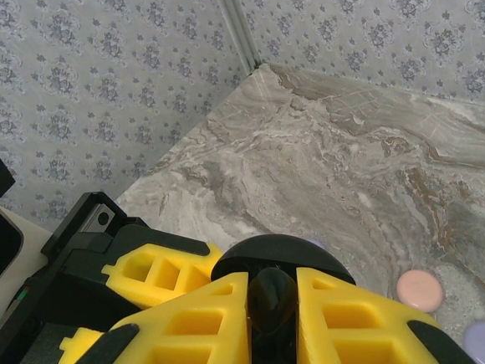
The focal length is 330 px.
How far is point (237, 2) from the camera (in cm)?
78.5
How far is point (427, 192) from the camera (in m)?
0.478
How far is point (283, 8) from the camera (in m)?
0.713
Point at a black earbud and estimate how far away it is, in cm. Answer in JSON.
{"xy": [270, 301], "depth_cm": 7.9}
